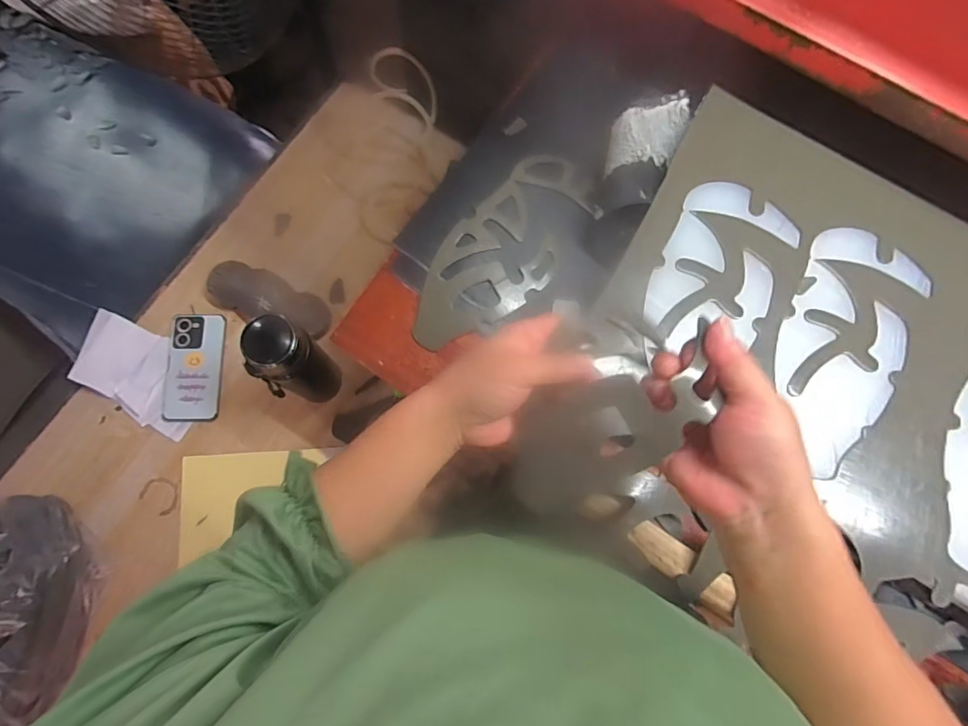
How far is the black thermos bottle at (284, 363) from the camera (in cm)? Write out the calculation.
Edge pixels: (245, 325), (332, 398)
Real size across the line of sight ≈ 14.9 cm
Apparent size = √((332 - 245)² + (398 - 325)²) = 114 px
Focal length ≈ 490 px
Depth = focal length · real size / apparent size = 490 · 14.9 / 114 = 64.0 cm
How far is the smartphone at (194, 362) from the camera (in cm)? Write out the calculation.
Edge pixels: (198, 314), (188, 422)
Real size across the line of sight ≈ 16.3 cm
Apparent size = √((198 - 188)² + (422 - 314)²) = 108 px
Depth = focal length · real size / apparent size = 490 · 16.3 / 108 = 74.0 cm
